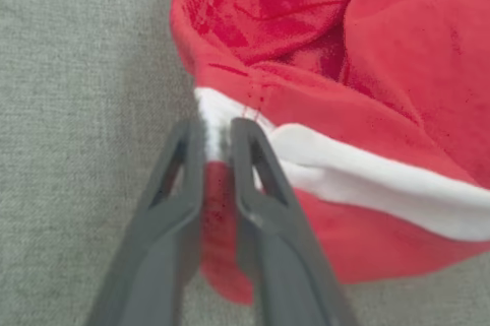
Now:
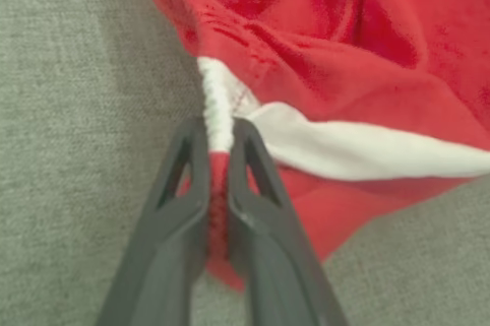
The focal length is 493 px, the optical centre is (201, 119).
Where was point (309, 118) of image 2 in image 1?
hidden
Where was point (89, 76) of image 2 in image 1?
[122, 152]
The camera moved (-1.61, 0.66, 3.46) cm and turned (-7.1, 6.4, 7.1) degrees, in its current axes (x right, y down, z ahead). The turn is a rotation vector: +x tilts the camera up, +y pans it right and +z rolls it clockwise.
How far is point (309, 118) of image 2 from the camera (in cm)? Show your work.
In image 1: hidden, so can't triangulate
Depth ≈ 12.3 cm
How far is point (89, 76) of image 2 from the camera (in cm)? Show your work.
In image 1: (122, 152)
Lens distortion: small
Corrected for the turn = (122, 152) rotated by (7.1, -6.4, -7.1) degrees = (66, 104)
Disparity in y = 104 − 76 = 28 px
Pixels from centre = 104 − 119 = -15 px
Depth = (focal length × move down − pixels from centre × move ahead) / disparity = (493 × 0.66 − (-15) × 3.46) / 28 = (325.38 − (-51.9)) / 28 = 377.28 / 28 = 13.5 cm
